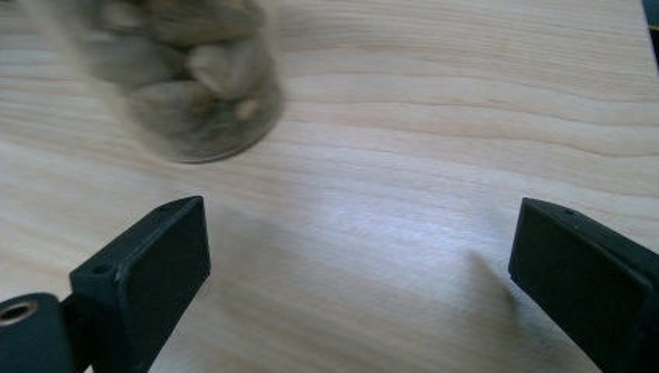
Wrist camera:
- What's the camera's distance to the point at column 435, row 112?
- Somewhere near 13.4 cm.
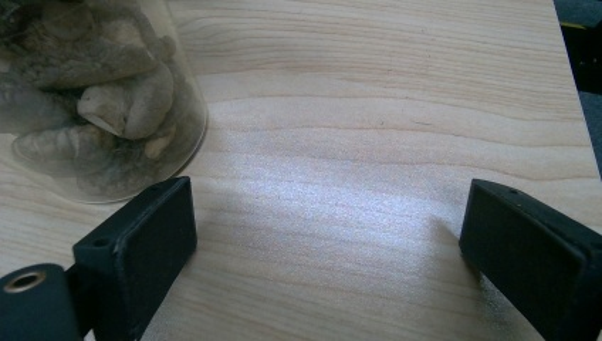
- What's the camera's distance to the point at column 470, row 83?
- Somewhere near 13.3 cm.
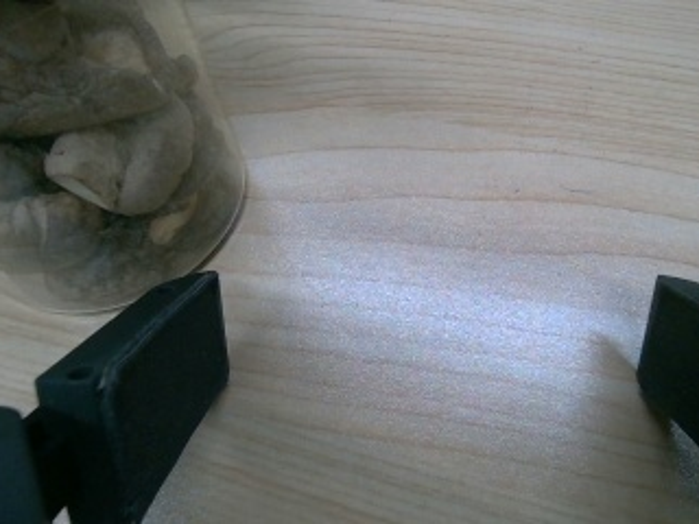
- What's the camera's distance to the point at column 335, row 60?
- Somewhere near 14.6 cm.
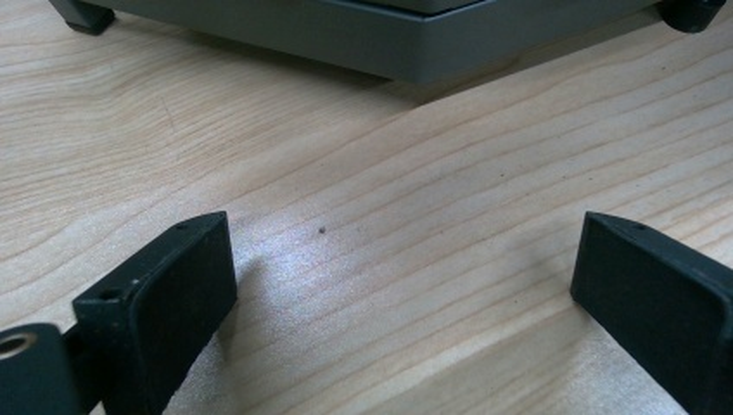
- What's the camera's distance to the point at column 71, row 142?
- Somewhere near 13.4 cm.
